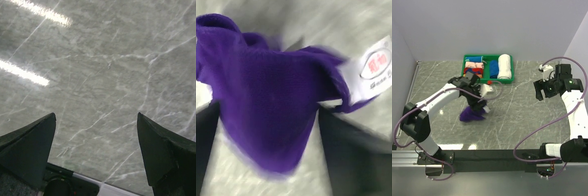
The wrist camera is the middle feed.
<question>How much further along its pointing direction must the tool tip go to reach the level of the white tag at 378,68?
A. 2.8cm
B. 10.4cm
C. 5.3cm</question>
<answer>B.</answer>
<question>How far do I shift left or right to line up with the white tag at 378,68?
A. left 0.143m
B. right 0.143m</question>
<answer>B.</answer>
